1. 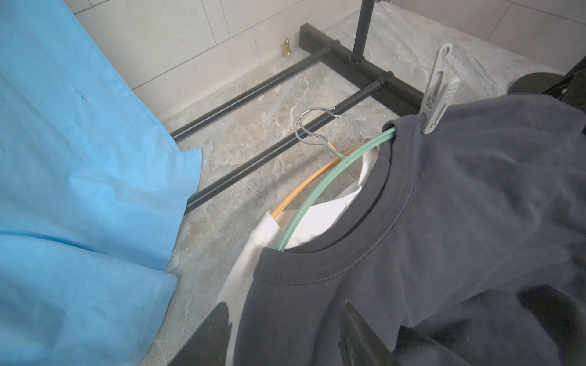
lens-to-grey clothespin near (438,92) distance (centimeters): 19.7
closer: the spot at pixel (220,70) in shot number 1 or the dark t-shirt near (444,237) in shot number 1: dark t-shirt near (444,237) in shot number 1
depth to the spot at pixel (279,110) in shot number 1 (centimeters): 43.8
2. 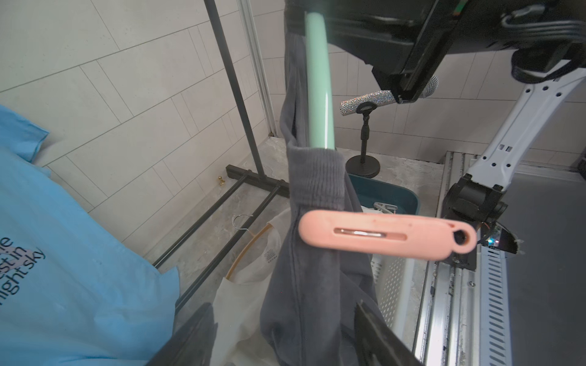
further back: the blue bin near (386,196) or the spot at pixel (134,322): blue bin near (386,196)
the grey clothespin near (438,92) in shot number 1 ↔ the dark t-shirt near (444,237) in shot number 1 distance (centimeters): 13.0
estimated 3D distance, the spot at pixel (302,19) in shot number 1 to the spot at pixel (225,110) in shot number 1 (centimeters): 32.5
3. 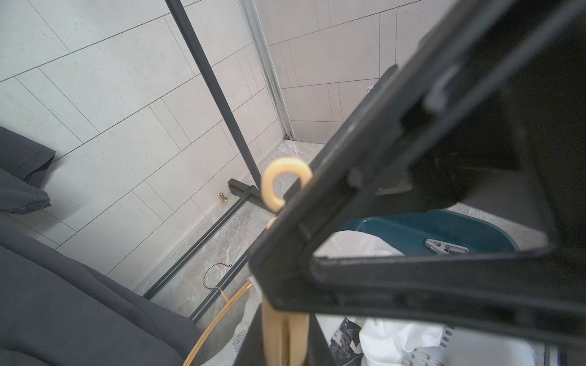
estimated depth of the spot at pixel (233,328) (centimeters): 39.2
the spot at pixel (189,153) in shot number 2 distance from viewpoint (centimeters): 70.4
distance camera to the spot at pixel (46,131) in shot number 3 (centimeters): 39.2
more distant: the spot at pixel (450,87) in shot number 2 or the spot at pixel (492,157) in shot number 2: spot at pixel (450,87) in shot number 2
